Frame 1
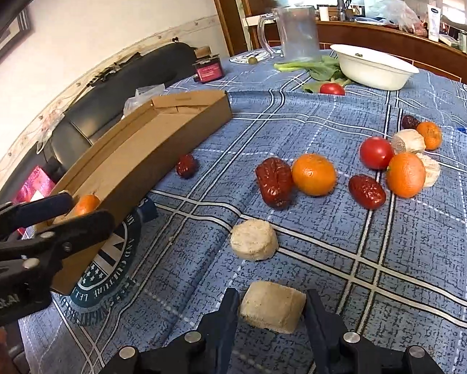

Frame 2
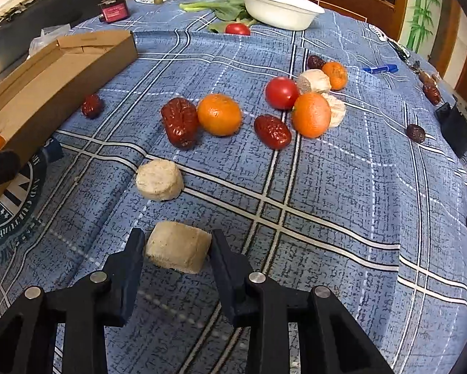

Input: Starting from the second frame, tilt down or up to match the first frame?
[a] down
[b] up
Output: [b]
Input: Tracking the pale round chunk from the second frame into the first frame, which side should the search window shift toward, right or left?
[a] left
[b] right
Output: [b]
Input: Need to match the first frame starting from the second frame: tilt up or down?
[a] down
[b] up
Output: [b]
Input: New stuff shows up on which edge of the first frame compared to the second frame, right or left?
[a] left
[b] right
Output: [a]
